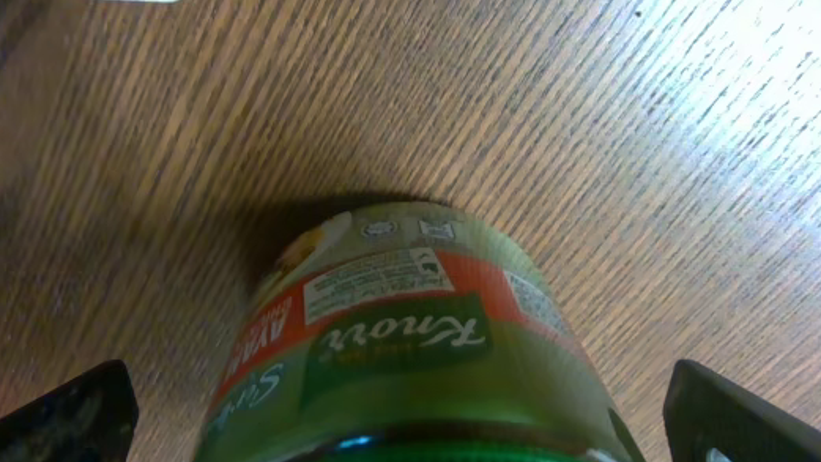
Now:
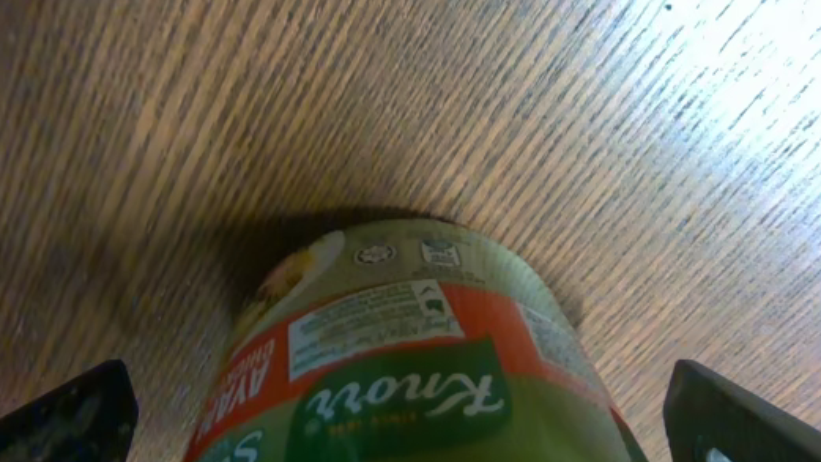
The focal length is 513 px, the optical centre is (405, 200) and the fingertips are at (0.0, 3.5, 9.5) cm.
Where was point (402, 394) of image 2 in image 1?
[400, 330]
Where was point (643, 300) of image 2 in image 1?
[625, 281]
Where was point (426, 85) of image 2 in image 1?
[424, 83]
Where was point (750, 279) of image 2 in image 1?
[723, 263]
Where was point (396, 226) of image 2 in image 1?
[398, 207]
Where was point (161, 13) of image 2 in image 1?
[195, 19]
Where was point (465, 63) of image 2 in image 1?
[459, 64]
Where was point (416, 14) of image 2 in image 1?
[416, 21]
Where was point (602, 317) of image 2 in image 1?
[587, 297]
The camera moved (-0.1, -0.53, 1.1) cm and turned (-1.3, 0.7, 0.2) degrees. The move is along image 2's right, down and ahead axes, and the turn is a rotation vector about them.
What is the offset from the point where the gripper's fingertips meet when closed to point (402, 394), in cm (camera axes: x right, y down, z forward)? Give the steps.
Match in image 1: (400, 330)
Lens distortion: small
With the camera's turn undone = (400, 330) rotated by (1.3, -0.7, -0.2) degrees = (394, 318)
Disparity in y = 318 - 394 = -76 px
Pixels from centre = 318 - 200 = 118 px
Depth = (focal length · move down - pixels from centre · move ahead) / disparity = (513 · (-0.53) - 118 · 1.1) / (-76) = (-271.89 - 129.8) / (-76) = -401.69 / (-76) = 5.3 cm
Right of the camera = (x - centre x) · depth / focal length = (402 - 405) · 5.3 / 513 = 0.0 cm
Down from the camera = (y - centre y) · depth / focal length = (394 - 200) · 5.3 / 513 = 2.0 cm
Offset = (right, down, depth) - fingertips = (0.0, 2.0, 5.3) - (0.0, 3.5, 9.5) = (0.0, -1.5, -4.2) cm
Is that point where the fingertips would close? no
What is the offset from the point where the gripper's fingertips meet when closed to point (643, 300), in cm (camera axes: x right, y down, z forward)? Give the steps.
Match in image 1: (625, 281)
Lens distortion: small
With the camera's turn undone = (625, 281) rotated by (1.3, -0.7, -0.2) degrees = (617, 268)
Disparity in y = 268 - 300 = -32 px
Pixels from centre = 268 - 200 = 68 px
Depth = (focal length · move down - pixels from centre · move ahead) / disparity = (513 · (-0.53) - 68 · 1.1) / (-32) = (-271.89 - 74.8) / (-32) = -346.69 / (-32) = 10.8 cm
Right of the camera = (x - centre x) · depth / focal length = (643 - 405) · 10.8 / 513 = 5.0 cm
Down from the camera = (y - centre y) · depth / focal length = (300 - 200) · 10.8 / 513 = 2.1 cm
Offset = (right, down, depth) - fingertips = (5.0, 2.1, 10.8) - (0.0, 3.5, 9.5) = (5.0, -1.4, 1.3) cm
Is that point where the fingertips would close? no
